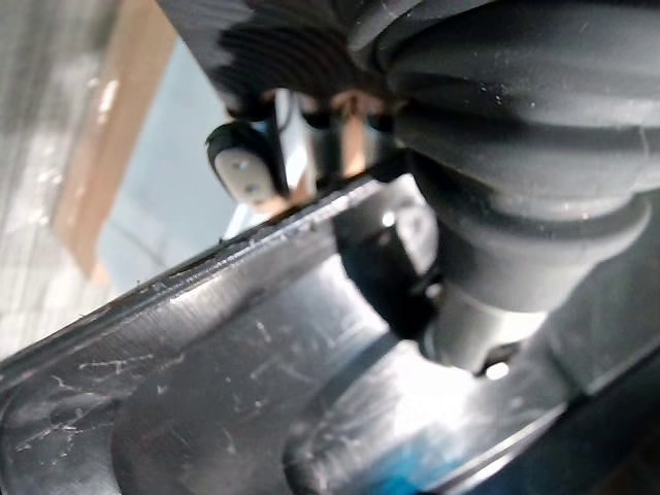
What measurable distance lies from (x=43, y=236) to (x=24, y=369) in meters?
0.71

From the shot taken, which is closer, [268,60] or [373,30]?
[373,30]

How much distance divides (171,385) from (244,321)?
3.6 centimetres

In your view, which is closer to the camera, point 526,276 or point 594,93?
point 594,93

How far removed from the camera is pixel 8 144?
0.49 m

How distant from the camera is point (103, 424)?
0.388ft

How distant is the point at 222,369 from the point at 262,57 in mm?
107

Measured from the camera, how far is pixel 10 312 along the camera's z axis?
628mm

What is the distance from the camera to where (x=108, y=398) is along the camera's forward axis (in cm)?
11.3

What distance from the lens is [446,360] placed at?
0.418 ft

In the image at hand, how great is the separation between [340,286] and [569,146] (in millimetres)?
81

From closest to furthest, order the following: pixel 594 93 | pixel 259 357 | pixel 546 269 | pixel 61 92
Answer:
pixel 594 93, pixel 546 269, pixel 259 357, pixel 61 92

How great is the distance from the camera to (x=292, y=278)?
0.11 meters

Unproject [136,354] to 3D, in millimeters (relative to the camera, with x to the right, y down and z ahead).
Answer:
(-62, 29, 96)

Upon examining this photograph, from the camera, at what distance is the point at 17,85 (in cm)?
45.6

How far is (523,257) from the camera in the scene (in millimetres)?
66

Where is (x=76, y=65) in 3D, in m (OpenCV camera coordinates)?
(-0.420, -0.308, 0.496)

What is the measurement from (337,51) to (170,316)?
0.09 metres

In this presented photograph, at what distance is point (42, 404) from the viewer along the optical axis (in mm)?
97

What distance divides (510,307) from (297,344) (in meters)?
0.08

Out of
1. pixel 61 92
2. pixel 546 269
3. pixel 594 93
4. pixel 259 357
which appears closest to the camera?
pixel 594 93

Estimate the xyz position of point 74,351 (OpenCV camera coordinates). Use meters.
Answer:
(-0.070, 0.025, 0.083)

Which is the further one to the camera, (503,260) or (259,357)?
(259,357)
